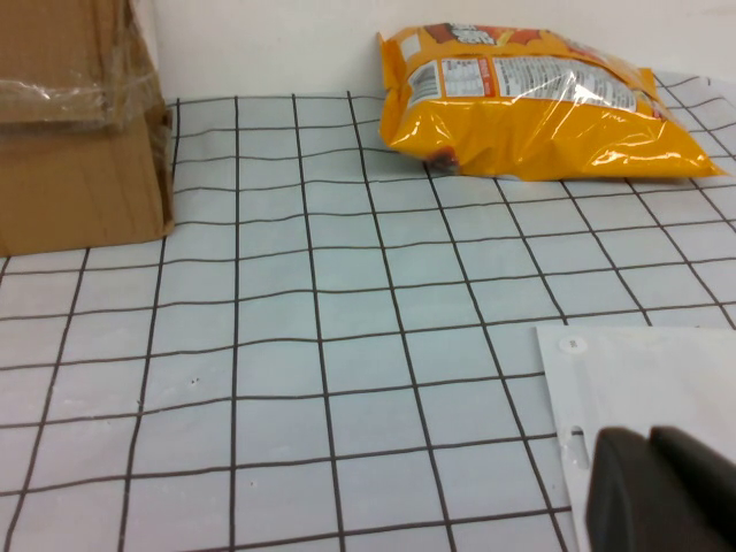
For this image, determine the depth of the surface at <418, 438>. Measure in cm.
Around 35.7 centimetres
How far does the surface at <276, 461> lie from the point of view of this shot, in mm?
Around 345 millimetres
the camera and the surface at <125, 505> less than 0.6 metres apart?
Yes
